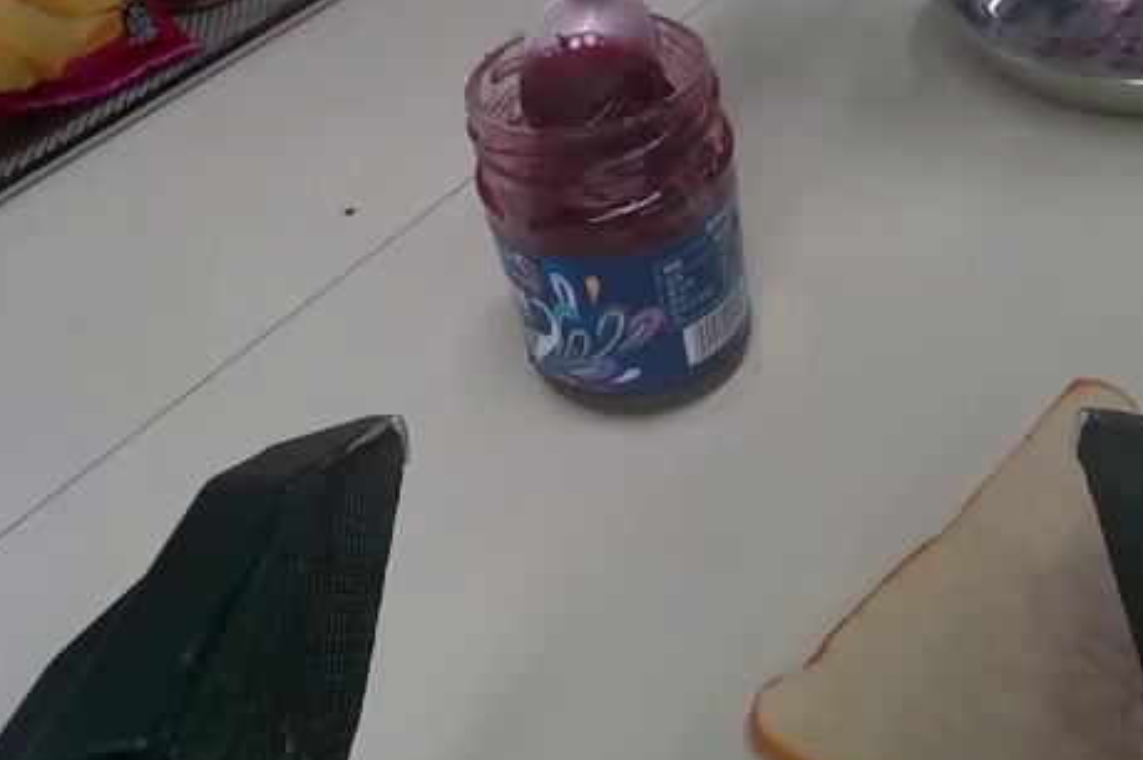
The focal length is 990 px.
For the jam, the stationary target, which direction must the bread slice be moved horizontally in the image?

left

Is the jam too wide to fit in a gripper that opens to 3 inches? (yes/no)

no

If someone slid the bread slice over to the jam, would it travel up or down in the frame?

up

